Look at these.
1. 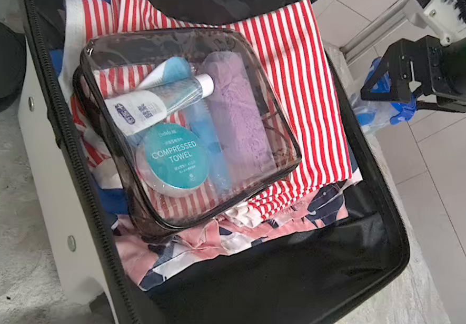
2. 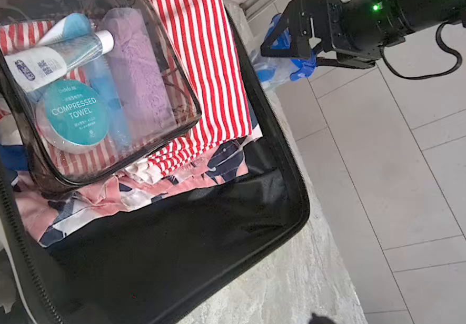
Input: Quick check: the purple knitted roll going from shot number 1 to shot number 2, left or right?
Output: left
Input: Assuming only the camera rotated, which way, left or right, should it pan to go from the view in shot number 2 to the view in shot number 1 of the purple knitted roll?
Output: left
